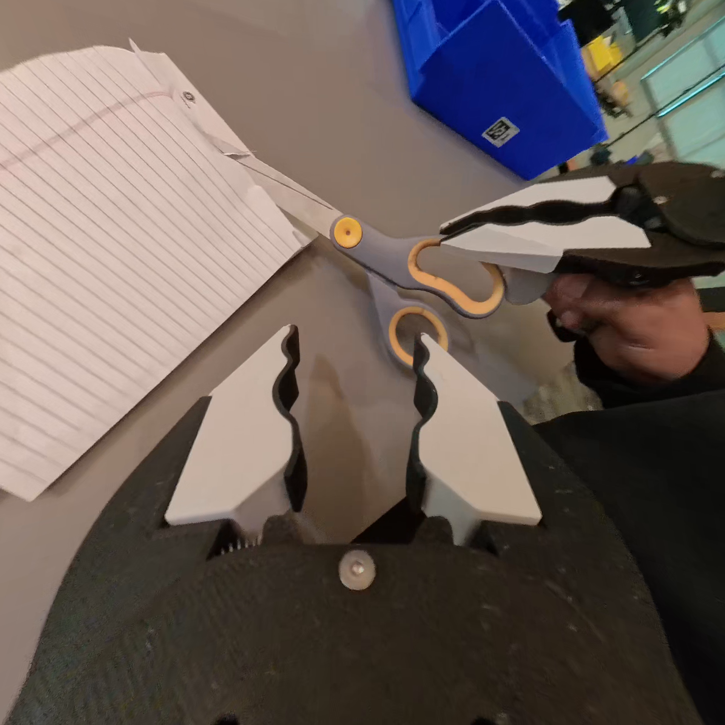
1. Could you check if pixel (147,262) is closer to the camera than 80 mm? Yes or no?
No
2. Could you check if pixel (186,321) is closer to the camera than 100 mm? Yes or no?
No
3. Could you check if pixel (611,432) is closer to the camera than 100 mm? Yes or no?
No
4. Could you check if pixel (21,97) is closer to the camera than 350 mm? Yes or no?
Yes
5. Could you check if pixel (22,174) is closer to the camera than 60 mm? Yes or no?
No
